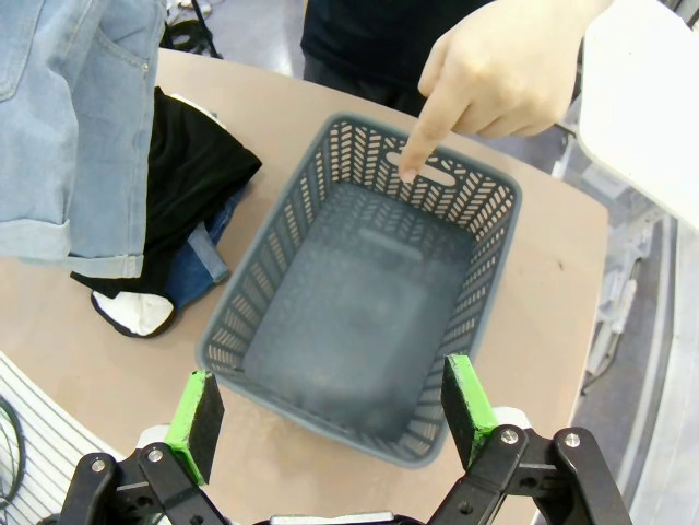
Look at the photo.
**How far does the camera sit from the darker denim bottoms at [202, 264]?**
About 442 millimetres from the camera.

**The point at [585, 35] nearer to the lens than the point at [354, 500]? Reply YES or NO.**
NO

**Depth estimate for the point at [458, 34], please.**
I'd say 191 millimetres.

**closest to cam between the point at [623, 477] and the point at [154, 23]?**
The point at [154, 23] is the nearer one.

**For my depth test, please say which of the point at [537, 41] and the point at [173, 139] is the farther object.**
The point at [173, 139] is farther.

